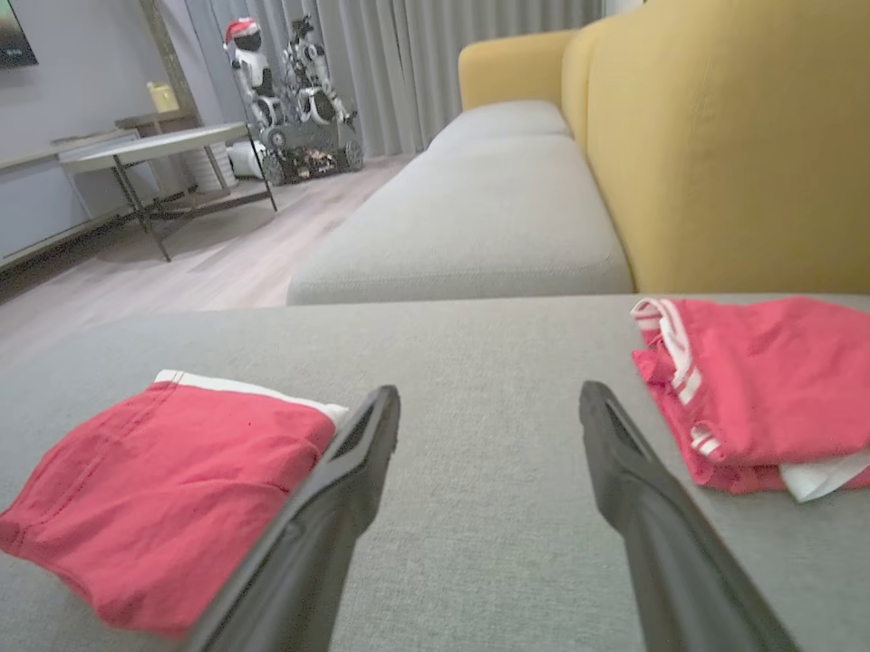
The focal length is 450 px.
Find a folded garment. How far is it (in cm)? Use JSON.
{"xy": [165, 479], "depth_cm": 25.6}
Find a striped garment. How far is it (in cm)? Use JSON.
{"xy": [810, 389], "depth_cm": 28.0}
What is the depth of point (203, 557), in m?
0.216
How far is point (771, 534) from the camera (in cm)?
23.1
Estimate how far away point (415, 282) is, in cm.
67.7
